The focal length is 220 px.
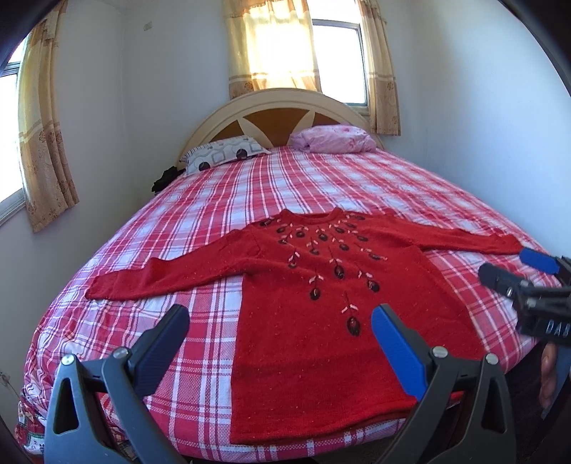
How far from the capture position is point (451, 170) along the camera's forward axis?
4.970 feet

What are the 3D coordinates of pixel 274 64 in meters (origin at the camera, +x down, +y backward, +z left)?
(-1.561, -1.428, 0.043)

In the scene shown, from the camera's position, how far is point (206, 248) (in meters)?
0.500

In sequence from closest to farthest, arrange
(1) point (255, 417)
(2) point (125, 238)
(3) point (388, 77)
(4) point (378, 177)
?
1. (1) point (255, 417)
2. (2) point (125, 238)
3. (4) point (378, 177)
4. (3) point (388, 77)

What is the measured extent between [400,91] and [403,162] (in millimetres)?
1141

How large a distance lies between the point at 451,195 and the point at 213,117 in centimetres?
184.1

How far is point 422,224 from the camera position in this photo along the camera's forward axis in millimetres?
494

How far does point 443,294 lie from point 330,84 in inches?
80.62

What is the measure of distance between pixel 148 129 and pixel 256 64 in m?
1.173

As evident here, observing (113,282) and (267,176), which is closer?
(113,282)

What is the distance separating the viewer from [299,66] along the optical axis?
1450mm

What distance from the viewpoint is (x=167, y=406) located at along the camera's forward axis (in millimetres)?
194

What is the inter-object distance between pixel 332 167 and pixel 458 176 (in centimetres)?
145.1

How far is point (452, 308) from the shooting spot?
25.6 centimetres

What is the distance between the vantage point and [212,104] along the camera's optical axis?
62.94 inches

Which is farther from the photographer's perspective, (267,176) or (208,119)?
(208,119)

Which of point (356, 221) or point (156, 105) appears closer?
point (356, 221)

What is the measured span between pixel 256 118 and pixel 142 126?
1146mm

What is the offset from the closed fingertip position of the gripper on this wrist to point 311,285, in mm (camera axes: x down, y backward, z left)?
(37, -233, -55)

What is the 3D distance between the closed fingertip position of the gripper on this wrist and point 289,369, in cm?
16.1

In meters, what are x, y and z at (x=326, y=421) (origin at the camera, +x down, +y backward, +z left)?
(0.192, -0.173, -0.051)

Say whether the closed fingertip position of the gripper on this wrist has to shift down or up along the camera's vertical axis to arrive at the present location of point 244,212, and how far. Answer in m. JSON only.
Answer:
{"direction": "up", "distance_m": 0.128}

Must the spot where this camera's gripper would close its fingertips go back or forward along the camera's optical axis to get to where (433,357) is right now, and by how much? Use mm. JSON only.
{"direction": "back", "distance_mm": 72}

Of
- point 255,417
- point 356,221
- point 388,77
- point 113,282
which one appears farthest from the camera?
point 388,77

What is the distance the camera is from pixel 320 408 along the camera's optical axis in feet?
0.620

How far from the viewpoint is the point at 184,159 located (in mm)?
1490

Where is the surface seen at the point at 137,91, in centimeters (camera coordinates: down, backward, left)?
(-148.4, -140.1, 139.1)
